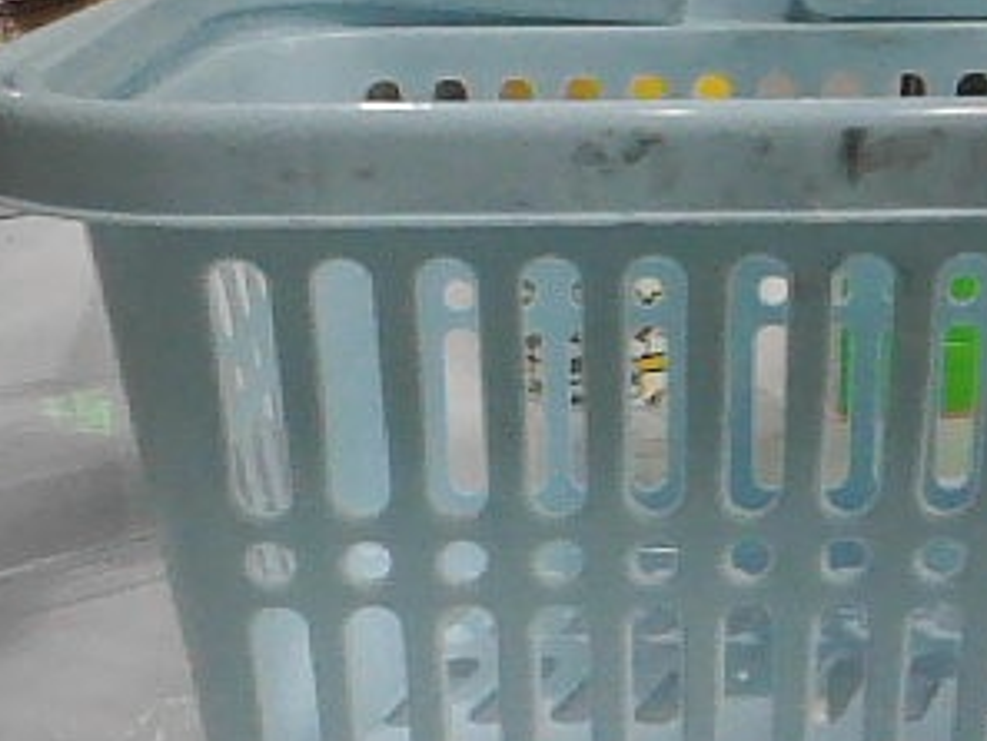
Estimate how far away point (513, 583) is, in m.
0.33
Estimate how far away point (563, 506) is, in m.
0.32
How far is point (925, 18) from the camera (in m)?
0.47
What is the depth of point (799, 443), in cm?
31.3
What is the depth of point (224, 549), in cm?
32.5
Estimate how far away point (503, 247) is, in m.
0.29
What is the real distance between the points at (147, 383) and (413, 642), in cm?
7.3
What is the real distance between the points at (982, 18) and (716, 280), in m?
0.22
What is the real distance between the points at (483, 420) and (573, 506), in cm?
2.5
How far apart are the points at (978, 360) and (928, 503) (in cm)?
3.1
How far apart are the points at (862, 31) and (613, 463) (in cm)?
21.4
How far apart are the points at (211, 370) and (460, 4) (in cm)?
20.7
